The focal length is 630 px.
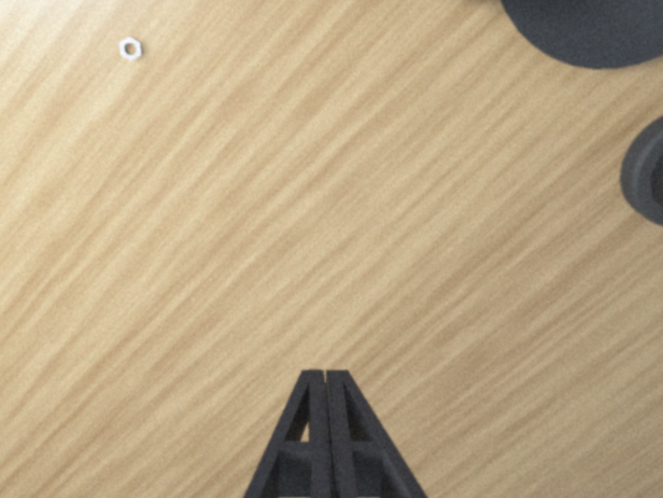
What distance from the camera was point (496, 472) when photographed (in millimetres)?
619

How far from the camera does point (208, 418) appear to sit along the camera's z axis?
0.56 m

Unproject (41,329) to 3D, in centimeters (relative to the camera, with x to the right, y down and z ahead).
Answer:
(-23.5, 6.5, 50.2)

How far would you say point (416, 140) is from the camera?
0.46 meters

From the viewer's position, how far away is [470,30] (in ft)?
1.41

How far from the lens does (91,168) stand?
447 millimetres

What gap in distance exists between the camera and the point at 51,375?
0.52m

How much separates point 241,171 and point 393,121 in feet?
0.38

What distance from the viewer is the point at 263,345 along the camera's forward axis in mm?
529

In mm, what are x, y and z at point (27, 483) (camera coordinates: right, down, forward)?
(-280, 216, 572)

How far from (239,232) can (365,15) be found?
183 millimetres

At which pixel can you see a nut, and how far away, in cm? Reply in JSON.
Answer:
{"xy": [126, 52], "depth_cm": 41.0}

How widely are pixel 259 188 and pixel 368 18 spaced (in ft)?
0.47

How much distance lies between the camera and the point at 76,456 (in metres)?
0.56

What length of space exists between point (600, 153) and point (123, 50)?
354mm
